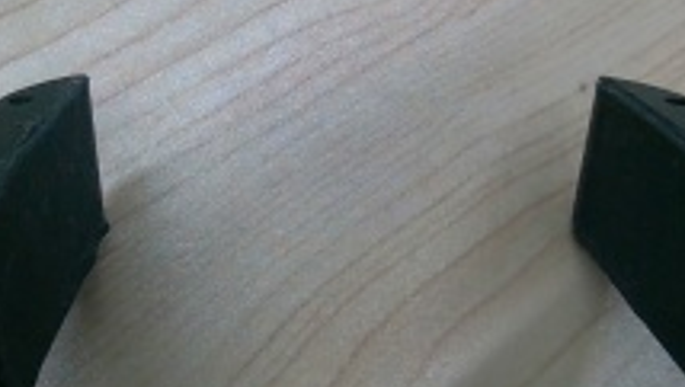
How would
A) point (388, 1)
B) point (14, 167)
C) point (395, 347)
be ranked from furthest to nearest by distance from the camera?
1. point (388, 1)
2. point (395, 347)
3. point (14, 167)

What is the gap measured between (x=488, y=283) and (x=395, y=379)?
0.063 ft

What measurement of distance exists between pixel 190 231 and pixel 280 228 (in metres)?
0.013

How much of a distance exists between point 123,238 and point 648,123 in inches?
2.79

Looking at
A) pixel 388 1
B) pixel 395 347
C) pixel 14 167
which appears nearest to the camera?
pixel 14 167

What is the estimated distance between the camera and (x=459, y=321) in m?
0.100

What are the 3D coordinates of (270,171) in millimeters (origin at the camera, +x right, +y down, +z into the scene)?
(-11, -4, 106)

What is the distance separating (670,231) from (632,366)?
0.109ft

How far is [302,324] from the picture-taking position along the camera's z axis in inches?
3.85

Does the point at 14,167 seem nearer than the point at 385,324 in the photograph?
Yes

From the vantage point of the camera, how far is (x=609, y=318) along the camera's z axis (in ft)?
0.333

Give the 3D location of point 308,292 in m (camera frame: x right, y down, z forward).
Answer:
(-0.005, 0.014, 0.100)

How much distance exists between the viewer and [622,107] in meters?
0.081

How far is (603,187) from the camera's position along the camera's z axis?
8.7 centimetres

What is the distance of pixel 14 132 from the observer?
0.073m

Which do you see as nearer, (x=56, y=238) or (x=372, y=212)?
(x=56, y=238)

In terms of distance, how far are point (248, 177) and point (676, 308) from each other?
0.196ft

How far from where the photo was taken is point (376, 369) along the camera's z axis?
9.7 centimetres

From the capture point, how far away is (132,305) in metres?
0.097

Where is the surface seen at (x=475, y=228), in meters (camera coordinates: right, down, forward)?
(0.019, 0.005, 0.105)

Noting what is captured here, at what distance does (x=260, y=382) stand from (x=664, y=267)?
2.04 inches

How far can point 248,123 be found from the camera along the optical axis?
0.108 meters

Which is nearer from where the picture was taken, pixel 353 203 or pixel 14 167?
pixel 14 167
